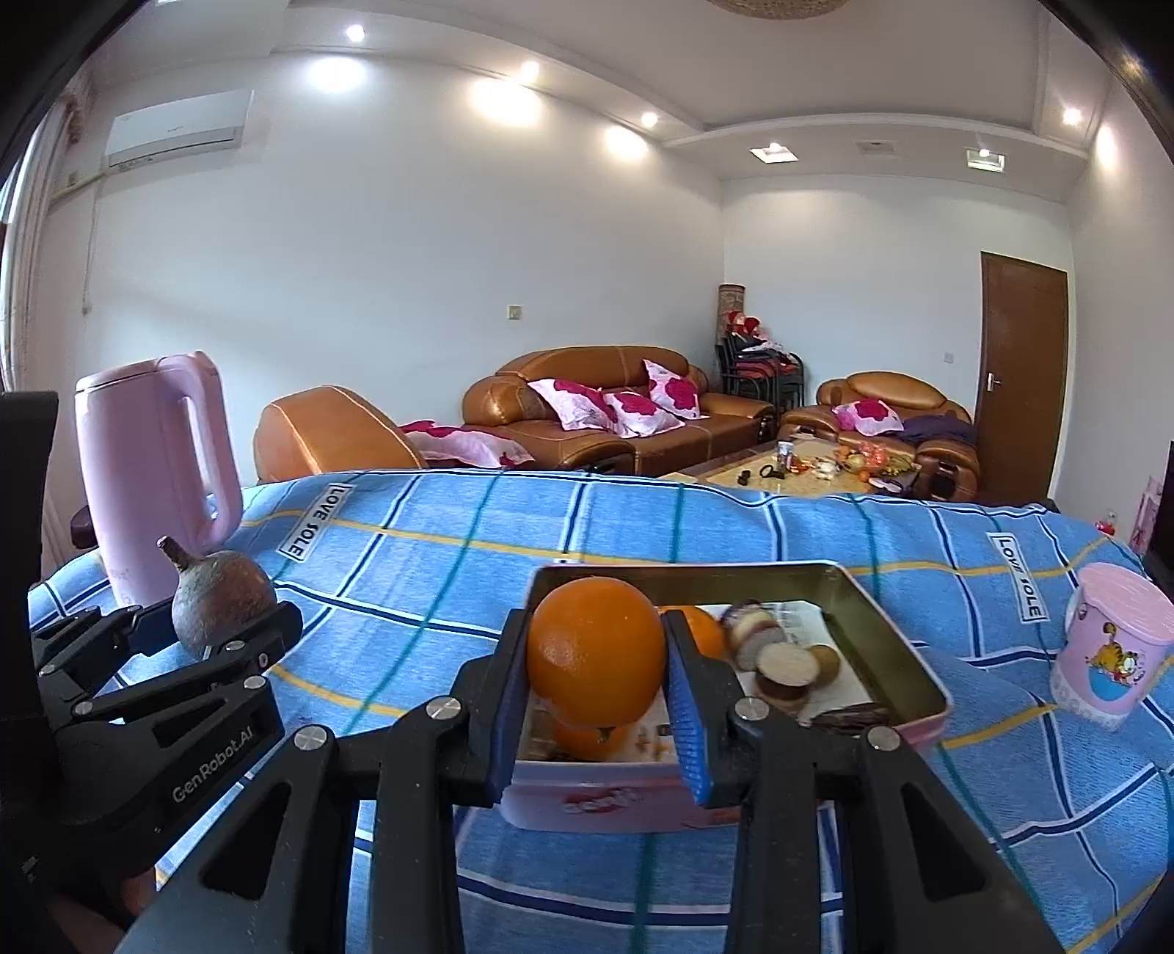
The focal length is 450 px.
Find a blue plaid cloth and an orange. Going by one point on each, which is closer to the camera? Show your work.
Blue plaid cloth: at (409, 584), depth ≈ 30.9 cm
Orange: at (596, 637), depth ≈ 10.0 cm
Depths: 10.0 < 30.9
Closer to the camera: orange
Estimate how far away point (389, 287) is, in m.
1.995
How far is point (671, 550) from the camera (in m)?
0.321
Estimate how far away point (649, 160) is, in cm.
297.0
